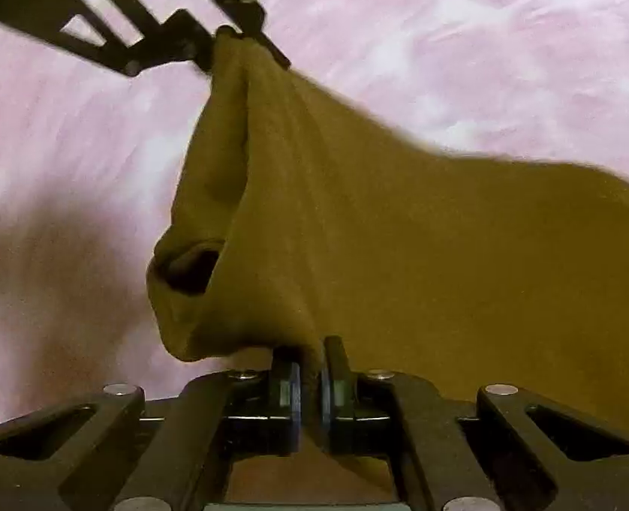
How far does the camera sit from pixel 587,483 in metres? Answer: 0.062
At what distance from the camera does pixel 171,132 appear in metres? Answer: 0.495
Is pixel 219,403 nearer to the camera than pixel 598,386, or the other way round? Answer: pixel 219,403
